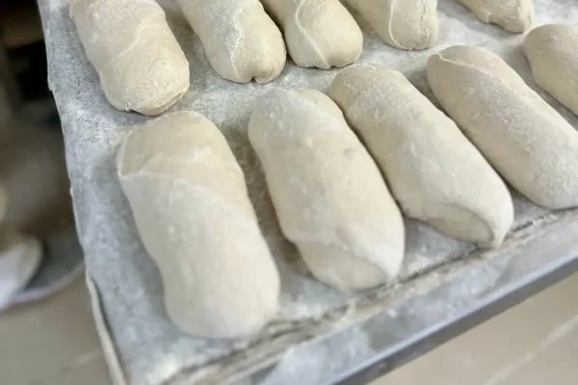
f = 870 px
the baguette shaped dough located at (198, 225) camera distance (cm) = 65
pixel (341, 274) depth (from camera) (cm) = 66
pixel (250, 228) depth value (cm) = 66
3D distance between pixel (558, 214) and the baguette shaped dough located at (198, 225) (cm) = 30
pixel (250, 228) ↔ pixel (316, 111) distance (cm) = 13
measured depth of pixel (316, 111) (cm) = 72
